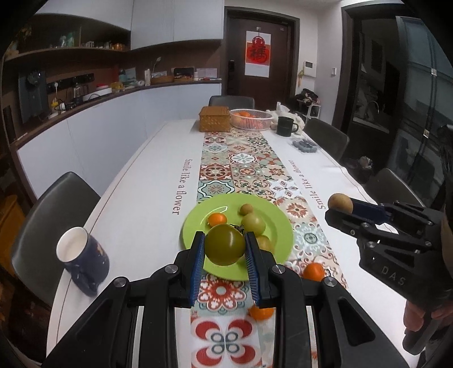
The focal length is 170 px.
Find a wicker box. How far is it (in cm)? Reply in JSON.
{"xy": [214, 119], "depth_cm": 80.6}
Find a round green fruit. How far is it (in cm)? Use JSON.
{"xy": [225, 244], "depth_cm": 10.2}
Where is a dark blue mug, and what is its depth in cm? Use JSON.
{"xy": [82, 262], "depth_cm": 18.9}
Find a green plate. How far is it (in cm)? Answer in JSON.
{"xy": [280, 223], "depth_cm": 35.0}
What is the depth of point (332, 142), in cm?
72.0
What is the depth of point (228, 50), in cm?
164.5
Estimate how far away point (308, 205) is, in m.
0.422
